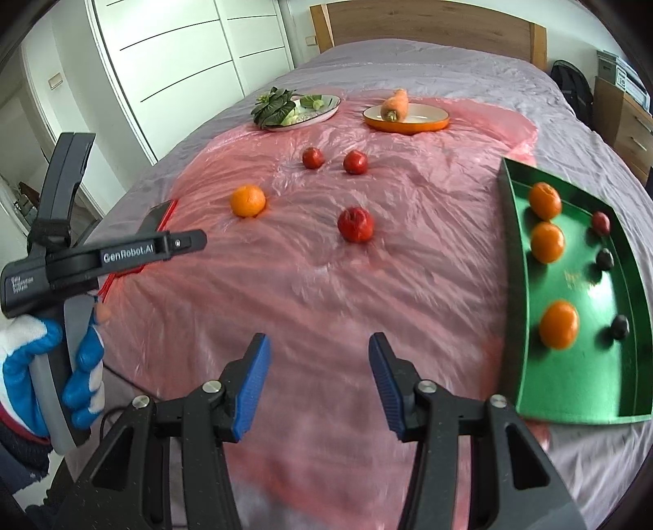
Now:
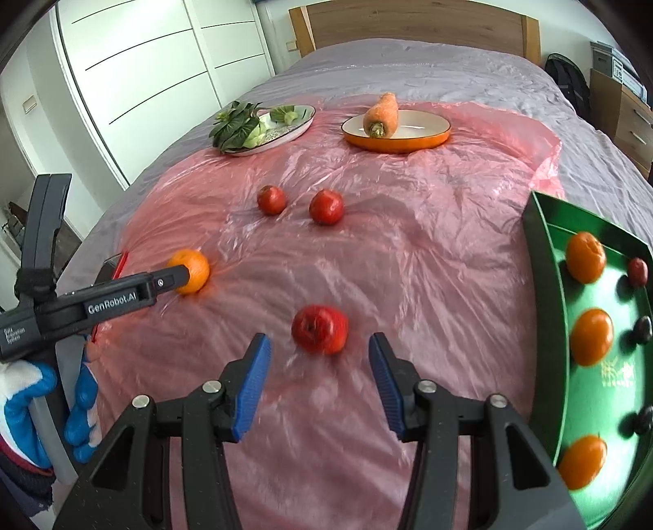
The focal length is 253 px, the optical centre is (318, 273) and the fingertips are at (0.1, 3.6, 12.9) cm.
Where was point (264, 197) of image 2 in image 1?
[308, 154]
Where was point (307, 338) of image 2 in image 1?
[349, 225]
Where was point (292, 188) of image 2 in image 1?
[327, 152]
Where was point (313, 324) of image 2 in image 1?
[353, 215]
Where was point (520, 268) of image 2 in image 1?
[491, 203]
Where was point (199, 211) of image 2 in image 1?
[251, 165]
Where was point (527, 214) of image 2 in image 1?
[500, 175]
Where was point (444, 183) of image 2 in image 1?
[439, 152]
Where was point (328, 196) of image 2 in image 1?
[357, 154]
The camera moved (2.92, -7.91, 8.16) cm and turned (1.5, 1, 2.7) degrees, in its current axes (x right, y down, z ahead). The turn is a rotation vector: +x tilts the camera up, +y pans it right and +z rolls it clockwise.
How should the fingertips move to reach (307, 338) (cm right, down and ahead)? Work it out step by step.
Same point in image 1: (349, 225)
Lens distortion: small
Corrected for the turn = (349, 225) rotated by (-1.5, -1, -2.7) degrees = (342, 231)
Parallax in y = 231 - 338 = -107 px
Pixels from centre = 231 - 273 = -42 px
Depth = (focal length · move down - pixels from centre · move ahead) / parallax = (253 · (-7.91) - (-42) · 8.16) / (-107) = (-2001.23 - (-342.72)) / (-107) = -1658.51 / (-107) = 15.5 cm
Right of the camera = (x - centre x) · depth / focal length = (307 - 318) · 15.5 / 253 = -0.7 cm
Down from the camera = (y - centre y) · depth / focal length = (338 - 273) · 15.5 / 253 = 4.0 cm
Offset = (right, down, depth) - fingertips = (-0.7, 4.0, 15.5) - (0.1, 3.6, 12.9) = (-0.8, 0.4, 2.6) cm
Would the fingertips close on that exact spot? no
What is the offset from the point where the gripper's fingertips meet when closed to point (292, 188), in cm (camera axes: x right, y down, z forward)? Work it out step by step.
Same point in image 1: (327, 152)
Lens distortion: too large to triangulate
Estimated depth ≈ 27.4 cm
Right of the camera ≈ -2.9 cm
Down from the camera ≈ -9.7 cm
Offset = (right, down, depth) - fingertips = (-2.9, -9.7, 27.4) - (0.1, 3.6, 12.9) = (-3.0, -13.3, 14.5) cm
Would the fingertips close on that exact spot? no
